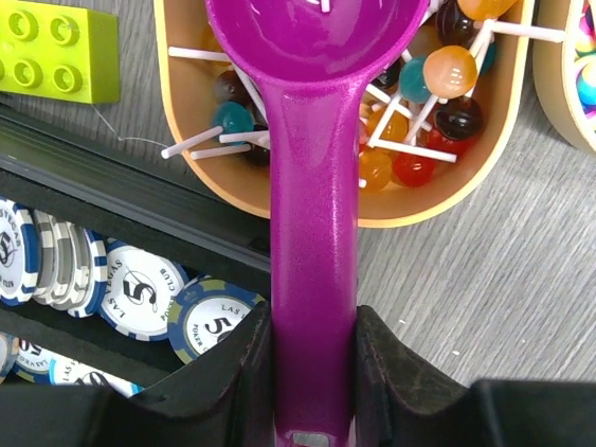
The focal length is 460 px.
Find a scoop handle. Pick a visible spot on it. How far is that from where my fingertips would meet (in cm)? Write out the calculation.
Where the fingertips would meet: at (311, 312), depth ≈ 14.9 cm
Scoop handle: at (311, 111), depth ≈ 10.3 cm
Ahead = object depth − fingertip depth = 10.3 − 14.9 = -4.6 cm
Right of the fingertips ≈ 0.1 cm
Down from the fingertips ≈ -5.1 cm
Distance = √(ahead² + right² + down²) = √((-4.6)² + 0.1² + (-5.1)²) = 6.9 cm
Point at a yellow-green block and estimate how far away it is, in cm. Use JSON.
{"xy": [31, 48], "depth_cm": 16.4}
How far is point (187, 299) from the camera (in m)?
0.156
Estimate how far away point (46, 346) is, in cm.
16.6
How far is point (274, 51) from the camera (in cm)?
11.0
